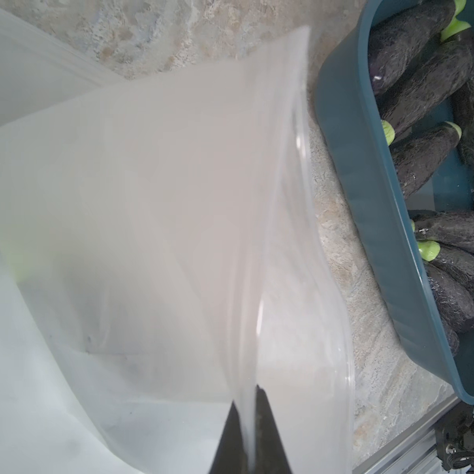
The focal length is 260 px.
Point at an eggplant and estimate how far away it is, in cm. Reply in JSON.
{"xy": [463, 229], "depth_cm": 28.2}
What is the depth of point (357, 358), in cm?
28.0
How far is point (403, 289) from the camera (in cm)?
23.7
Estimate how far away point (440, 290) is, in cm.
28.4
